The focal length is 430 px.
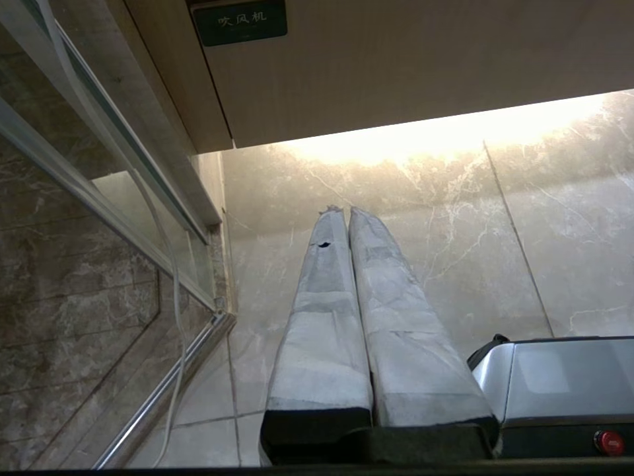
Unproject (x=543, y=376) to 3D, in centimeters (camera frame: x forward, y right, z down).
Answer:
(51.4, 27.3, 16.8)

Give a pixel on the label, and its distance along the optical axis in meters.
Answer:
(239, 21), 0.465 meters

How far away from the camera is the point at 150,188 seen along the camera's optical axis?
1.742 ft

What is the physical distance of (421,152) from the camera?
0.93 meters

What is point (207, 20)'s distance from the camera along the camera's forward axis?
0.46 meters

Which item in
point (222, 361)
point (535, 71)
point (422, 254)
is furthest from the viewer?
point (422, 254)

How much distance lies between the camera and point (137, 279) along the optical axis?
2.598ft

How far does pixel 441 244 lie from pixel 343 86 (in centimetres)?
39.7

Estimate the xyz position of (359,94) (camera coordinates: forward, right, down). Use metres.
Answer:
(0.618, 0.059, -0.206)

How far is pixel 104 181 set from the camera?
0.37m

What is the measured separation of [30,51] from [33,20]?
0.02 metres

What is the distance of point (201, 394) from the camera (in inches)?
28.53

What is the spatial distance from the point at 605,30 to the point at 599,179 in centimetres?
40.7

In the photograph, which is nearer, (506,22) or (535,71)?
(506,22)

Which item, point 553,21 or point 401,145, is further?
point 401,145

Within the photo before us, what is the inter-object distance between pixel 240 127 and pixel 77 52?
293 mm

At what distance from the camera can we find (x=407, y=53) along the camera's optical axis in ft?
1.83

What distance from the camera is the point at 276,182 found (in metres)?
0.91
